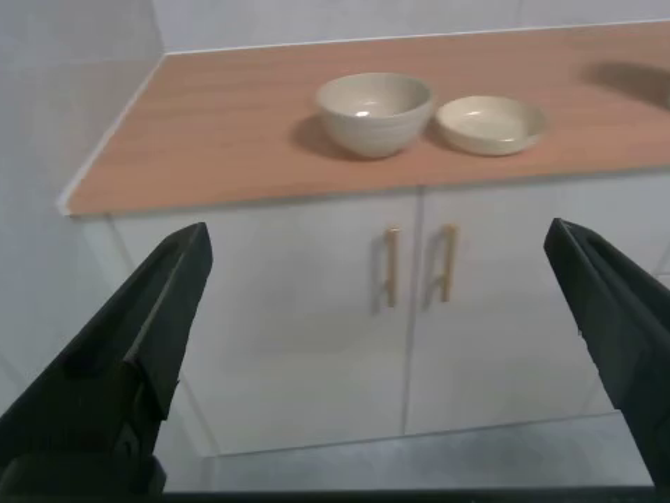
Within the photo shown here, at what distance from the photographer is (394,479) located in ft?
3.27

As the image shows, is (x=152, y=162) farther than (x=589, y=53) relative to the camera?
No

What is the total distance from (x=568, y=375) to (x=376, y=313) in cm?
44.2

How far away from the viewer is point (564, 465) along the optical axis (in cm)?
98.7

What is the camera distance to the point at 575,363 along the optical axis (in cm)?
82.4

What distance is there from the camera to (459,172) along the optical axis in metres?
0.52

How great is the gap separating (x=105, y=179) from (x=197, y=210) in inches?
4.34

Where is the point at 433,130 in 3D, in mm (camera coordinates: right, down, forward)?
(130, -159, 595)

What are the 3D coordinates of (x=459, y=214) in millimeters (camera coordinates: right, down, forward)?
(160, -47, 576)

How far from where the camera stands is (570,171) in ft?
1.74

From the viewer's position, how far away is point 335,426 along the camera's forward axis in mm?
948

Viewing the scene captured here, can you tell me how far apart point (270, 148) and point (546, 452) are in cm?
92.3

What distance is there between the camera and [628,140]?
57.0 centimetres

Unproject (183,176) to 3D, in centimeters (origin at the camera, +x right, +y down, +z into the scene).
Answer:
(-17.2, -8.5, 52.2)

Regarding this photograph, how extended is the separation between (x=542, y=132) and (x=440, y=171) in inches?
5.85

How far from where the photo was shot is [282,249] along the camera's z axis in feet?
1.89

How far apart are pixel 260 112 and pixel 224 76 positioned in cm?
19.5

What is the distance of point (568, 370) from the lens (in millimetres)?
841

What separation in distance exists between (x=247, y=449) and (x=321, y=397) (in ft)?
0.88

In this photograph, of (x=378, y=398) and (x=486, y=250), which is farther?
(x=378, y=398)
